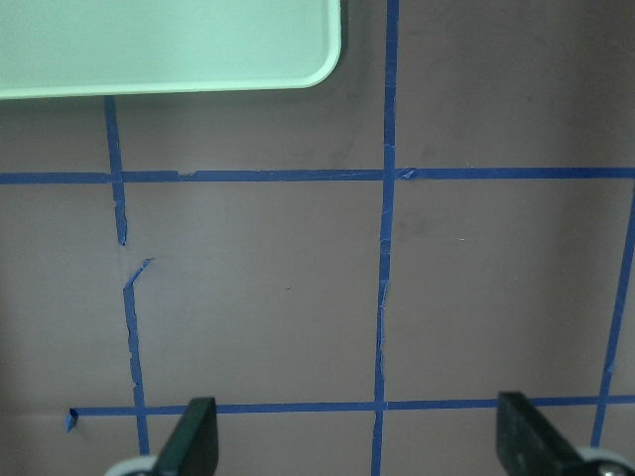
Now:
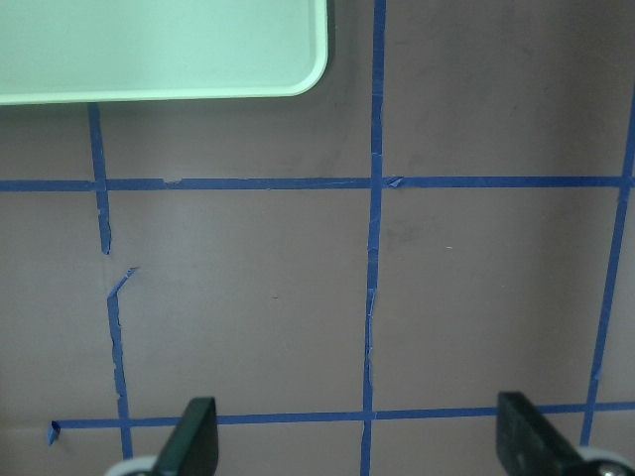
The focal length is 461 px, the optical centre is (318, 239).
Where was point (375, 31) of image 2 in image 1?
[388, 22]
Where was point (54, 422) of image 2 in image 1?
[72, 410]
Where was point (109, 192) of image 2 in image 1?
[125, 184]
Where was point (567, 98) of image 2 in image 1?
[582, 89]
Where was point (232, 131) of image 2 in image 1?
[246, 123]
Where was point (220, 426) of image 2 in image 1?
[233, 417]
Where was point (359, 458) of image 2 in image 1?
[371, 448]
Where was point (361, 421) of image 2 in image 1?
[373, 412]
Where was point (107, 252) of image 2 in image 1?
[123, 243]
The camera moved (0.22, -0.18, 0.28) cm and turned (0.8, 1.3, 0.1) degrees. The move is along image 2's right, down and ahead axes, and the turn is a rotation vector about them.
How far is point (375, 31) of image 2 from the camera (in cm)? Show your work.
Match in image 1: (388, 22)
Lens distortion: small
With the camera's turn undone = (388, 22) rotated by (-0.8, -1.3, -0.1) degrees = (377, 30)
Shift in x = 377 - 375 = 2 px, too small to triangulate
Depth by eye ≈ 38.5 cm
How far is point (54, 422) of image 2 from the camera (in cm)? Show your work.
Match in image 1: (72, 410)
Lens distortion: small
With the camera's turn undone = (72, 410) rotated by (-0.8, -1.3, -0.1) degrees = (57, 420)
Shift in x = 57 - 54 = 3 px, too small to triangulate
Depth by eye ≈ 45.2 cm
